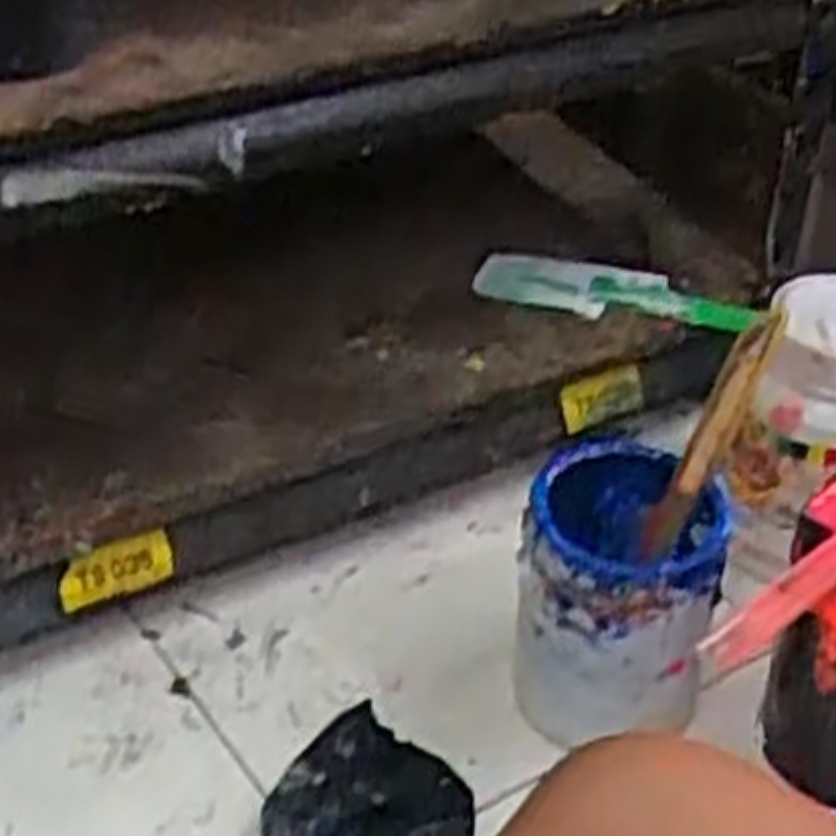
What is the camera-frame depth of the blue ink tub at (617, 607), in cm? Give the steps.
Edge pixels: (632, 437), (572, 748)
Actual size across the line of sight ≈ 16.6 cm
Size in the image = √((632 - 572)² + (748 - 437)²) = 317 px
Focal length ≈ 1550 px
Distance = focal length × actual size / size in the image = 1550 × 16.6 / 317 = 81.2 cm
